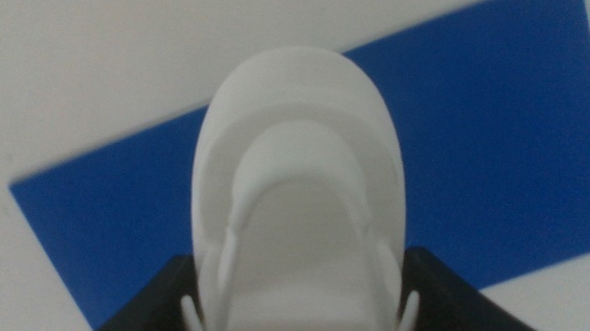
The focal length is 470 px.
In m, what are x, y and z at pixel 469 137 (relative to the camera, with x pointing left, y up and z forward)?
(-0.061, 0.010, 0.167)

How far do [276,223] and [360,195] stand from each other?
2.8 centimetres

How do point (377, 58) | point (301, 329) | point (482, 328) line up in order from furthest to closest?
point (377, 58) > point (301, 329) > point (482, 328)

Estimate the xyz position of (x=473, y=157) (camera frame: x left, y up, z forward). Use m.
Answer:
(-0.063, 0.003, 0.169)

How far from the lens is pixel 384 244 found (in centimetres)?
17.1

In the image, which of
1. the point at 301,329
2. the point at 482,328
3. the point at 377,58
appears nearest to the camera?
the point at 482,328

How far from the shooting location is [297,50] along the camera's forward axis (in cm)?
16.0

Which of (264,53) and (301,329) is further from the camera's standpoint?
(264,53)

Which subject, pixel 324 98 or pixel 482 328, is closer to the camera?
pixel 482 328

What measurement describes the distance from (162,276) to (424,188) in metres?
0.10

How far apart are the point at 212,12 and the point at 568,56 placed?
0.395 ft

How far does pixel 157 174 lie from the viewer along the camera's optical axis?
169 millimetres

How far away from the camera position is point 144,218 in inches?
6.80

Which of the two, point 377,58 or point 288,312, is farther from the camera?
point 377,58

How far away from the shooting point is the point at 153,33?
159 millimetres

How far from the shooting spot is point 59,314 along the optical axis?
0.597 ft

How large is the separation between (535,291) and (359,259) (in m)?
0.10

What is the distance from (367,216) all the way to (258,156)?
0.114ft

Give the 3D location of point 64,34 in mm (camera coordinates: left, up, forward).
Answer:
(76, 43, 157)

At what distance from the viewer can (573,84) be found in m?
0.16

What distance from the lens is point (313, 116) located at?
0.438 ft

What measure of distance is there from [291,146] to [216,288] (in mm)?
41

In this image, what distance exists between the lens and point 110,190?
170mm
